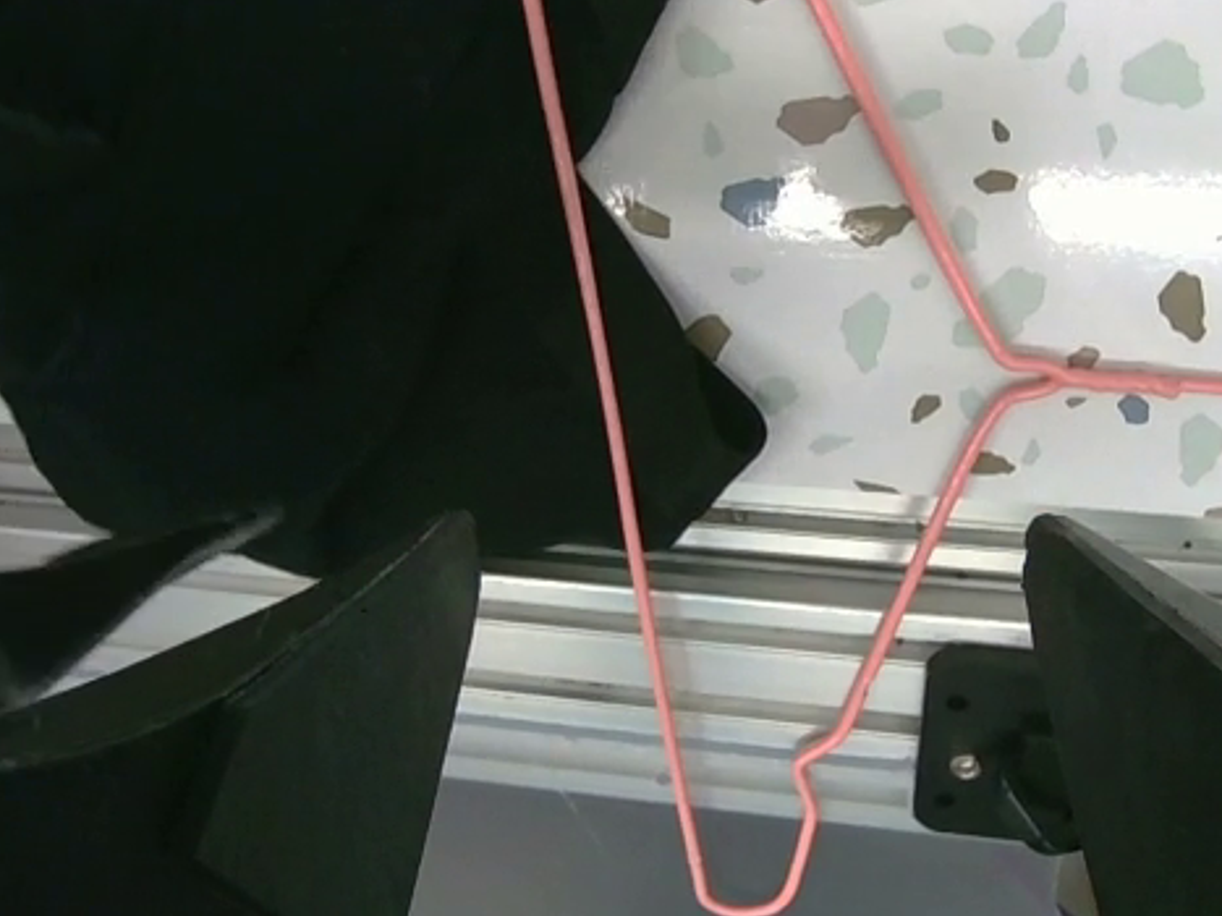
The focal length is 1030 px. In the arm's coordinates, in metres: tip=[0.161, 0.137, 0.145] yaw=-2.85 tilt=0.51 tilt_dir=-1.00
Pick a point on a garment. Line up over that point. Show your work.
Garment: at (262, 231)
Where the gripper would land: (834, 290)
Offset right in the image ≈ -0.141 m
Offset up in the image ≈ 0.019 m
Image right, in the arm's axes = (cos(yaw), sin(yaw)) = (cos(-2.85), sin(-2.85)) = (-0.958, -0.287)
Image up, in the arm's axes = (-sin(yaw), cos(yaw)) = (0.287, -0.958)
Move = offset right × image right + offset up × image up = -0.141 × (-0.958, -0.287) + 0.019 × (0.287, -0.958) = (0.141, 0.022) m
Goal = tip + move = (0.161, 0.137) + (0.141, 0.022) = (0.302, 0.159) m
Length of the move = √(0.141² + 0.022²) = 0.143 m
Lined up before moving (within 0.02 m)? 0.143 ≥ 0.02, so no
